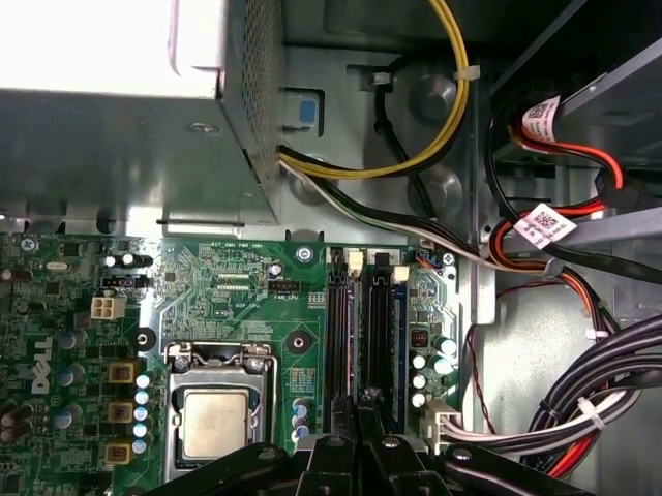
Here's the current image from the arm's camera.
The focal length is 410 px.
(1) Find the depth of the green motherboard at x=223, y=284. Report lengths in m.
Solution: 0.201 m
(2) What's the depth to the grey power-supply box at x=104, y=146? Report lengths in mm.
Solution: 88 mm
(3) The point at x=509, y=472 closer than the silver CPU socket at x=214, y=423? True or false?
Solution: true
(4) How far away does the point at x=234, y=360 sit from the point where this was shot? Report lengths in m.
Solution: 0.196 m
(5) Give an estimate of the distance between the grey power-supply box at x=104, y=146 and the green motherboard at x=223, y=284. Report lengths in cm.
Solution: 11.9 cm
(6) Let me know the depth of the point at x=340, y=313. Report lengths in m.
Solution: 0.199 m
